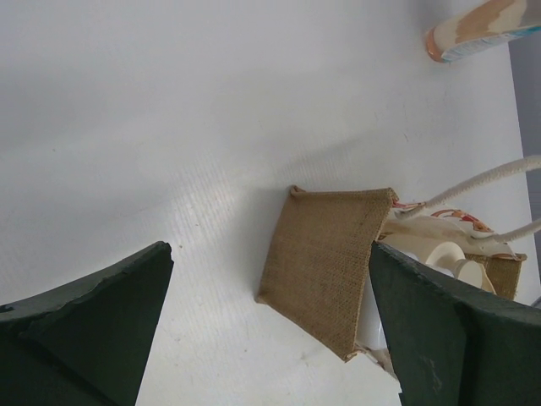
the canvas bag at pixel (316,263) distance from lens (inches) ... 11.9
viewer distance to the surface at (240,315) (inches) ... 14.5
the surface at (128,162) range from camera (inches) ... 12.1
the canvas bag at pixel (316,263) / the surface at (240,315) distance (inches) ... 4.8
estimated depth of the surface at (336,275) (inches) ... 11.0
